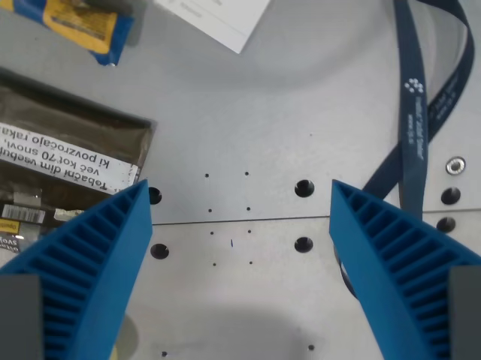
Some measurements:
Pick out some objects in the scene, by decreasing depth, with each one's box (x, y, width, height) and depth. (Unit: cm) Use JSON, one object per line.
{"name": "dark blue lanyard", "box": [363, 0, 111, 218], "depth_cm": 39.6}
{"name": "white paper card", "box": [0, 124, 138, 70], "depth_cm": 39.5}
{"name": "brown tobacco pouch", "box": [0, 70, 153, 140], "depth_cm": 39.2}
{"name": "yellow blue snack wrapper", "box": [0, 0, 133, 65], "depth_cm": 33.0}

